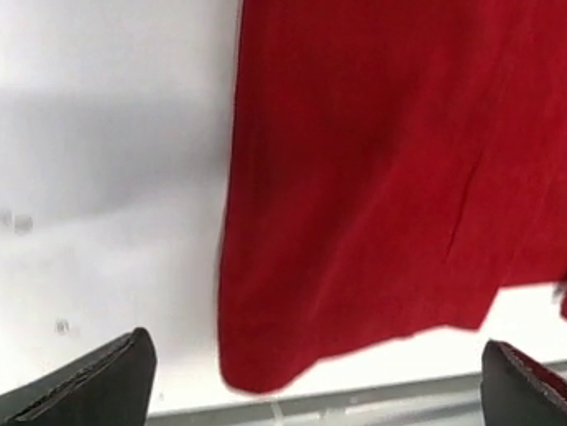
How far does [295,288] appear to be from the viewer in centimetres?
21.6

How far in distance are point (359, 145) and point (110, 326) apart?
100mm

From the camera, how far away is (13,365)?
8.18 inches

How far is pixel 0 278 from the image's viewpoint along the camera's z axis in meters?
0.191

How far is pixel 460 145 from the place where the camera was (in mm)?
217

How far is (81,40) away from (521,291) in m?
0.220

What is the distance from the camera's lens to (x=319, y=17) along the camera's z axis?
0.176 m

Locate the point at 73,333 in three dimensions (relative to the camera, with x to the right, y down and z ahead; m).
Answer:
(-0.067, 0.039, 0.210)

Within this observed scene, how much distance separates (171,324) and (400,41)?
11.9 centimetres

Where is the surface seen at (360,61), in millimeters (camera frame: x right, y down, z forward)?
(23, -43, 188)

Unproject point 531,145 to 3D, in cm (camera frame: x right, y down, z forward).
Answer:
(8.9, -2.4, 22.7)

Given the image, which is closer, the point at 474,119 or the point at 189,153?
the point at 189,153

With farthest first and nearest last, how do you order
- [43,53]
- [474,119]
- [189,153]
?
[474,119] > [189,153] > [43,53]

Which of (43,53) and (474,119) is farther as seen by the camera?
(474,119)

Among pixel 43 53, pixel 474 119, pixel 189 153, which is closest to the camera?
pixel 43 53

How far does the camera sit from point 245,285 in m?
0.214

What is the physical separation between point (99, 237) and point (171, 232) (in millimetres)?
22

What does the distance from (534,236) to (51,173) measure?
0.604 feet

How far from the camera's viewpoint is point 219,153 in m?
0.196

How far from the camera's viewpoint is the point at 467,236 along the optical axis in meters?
0.237

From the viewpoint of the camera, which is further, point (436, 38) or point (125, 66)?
point (436, 38)

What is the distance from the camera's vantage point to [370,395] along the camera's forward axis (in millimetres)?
291

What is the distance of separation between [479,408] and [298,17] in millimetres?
246
